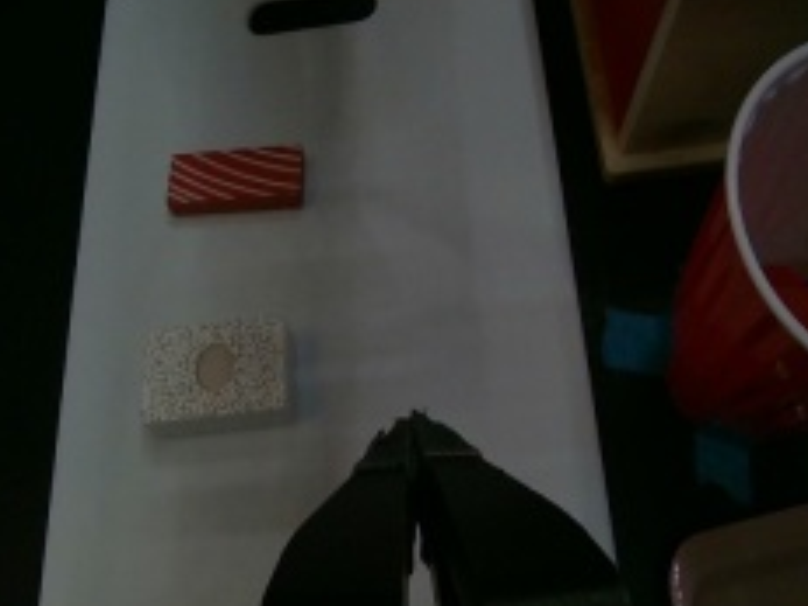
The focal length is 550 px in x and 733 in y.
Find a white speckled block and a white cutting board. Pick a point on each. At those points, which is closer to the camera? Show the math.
White speckled block: at (222, 376), depth ≈ 25.5 cm
White cutting board: at (428, 264), depth ≈ 28.8 cm
Comparison: 25.5 < 28.8
Closer to the camera: white speckled block
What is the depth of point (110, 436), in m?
0.271
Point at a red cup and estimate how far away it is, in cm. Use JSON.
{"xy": [753, 310], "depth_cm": 17.4}
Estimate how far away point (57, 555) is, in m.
0.256
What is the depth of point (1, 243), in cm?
30.8
